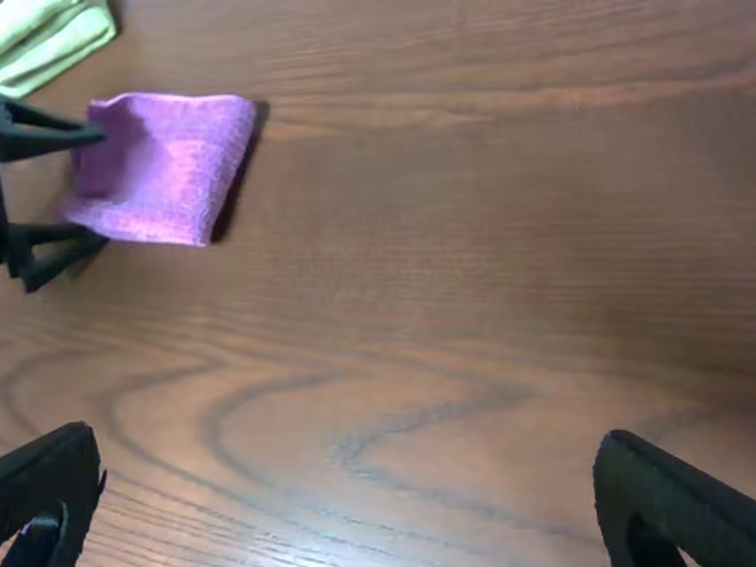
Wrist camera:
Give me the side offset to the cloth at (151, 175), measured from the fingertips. Left by 14.9 cm.
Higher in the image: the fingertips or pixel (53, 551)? The fingertips.
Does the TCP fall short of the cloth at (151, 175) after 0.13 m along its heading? Yes.
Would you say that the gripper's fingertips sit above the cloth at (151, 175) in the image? No.
